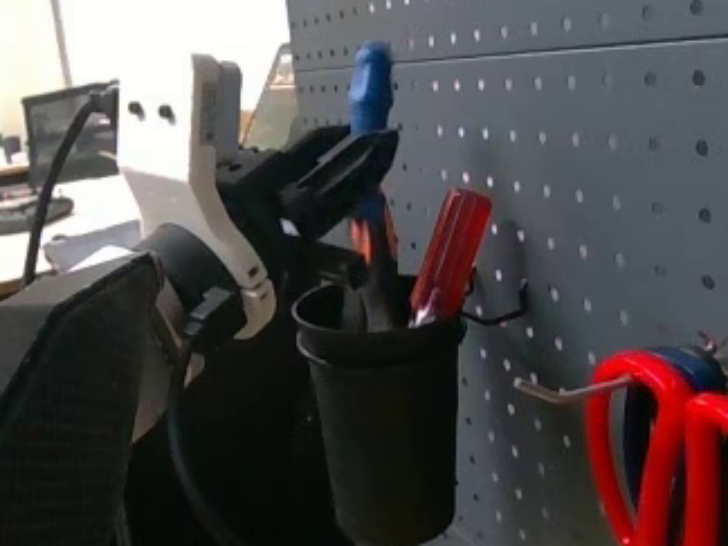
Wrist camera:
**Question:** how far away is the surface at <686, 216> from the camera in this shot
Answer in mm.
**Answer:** around 306 mm

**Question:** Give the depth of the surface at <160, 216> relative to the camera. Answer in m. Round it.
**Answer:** around 0.35 m

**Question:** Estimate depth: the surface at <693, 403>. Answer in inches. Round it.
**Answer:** around 11 in

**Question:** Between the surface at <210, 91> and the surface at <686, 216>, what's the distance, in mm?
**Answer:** around 174 mm

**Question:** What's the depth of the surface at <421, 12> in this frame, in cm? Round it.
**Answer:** around 46 cm

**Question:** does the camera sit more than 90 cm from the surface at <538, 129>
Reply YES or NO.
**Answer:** NO

